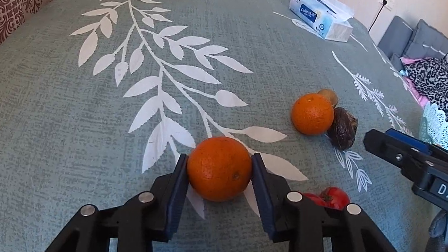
If the box drawn around the orange at pixel (219, 163) is expanded until it covers the dark brown fruit at pixel (342, 131) too, which vertical edge of the box stays where it was, the left or right one?
1. right
2. left
2
If the only one of the dark brown fruit at pixel (342, 131) and the orange at pixel (219, 163) left unmoved is the one nearest the lens, is the orange at pixel (219, 163) left unmoved?
1. yes
2. no
1
Would pulling the red fruit at pixel (335, 197) toward the orange at pixel (219, 163) mean dragging it to the left in the image?
1. yes
2. no
1
If the dark brown fruit at pixel (342, 131) must leave the photo by the nearest side, which way does it travel, right or left?
1. left
2. right
2
If a crop mistakenly cut the red fruit at pixel (335, 197) out of the photo, which half was removed, right or left?
1. right
2. left
1
Would a camera move just long enough to touch the orange at pixel (219, 163) be too short to touch the dark brown fruit at pixel (342, 131)?
1. yes
2. no
1
